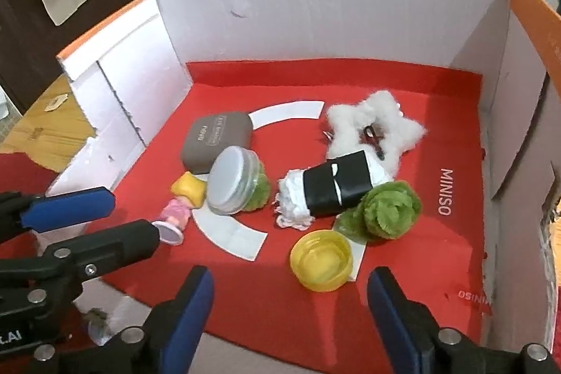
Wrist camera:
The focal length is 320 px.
true width of the yellow cap	31 millimeters.
farther from lens, the cardboard box or the yellow cap	The cardboard box.
the pale lid camera depth	174 millimeters.
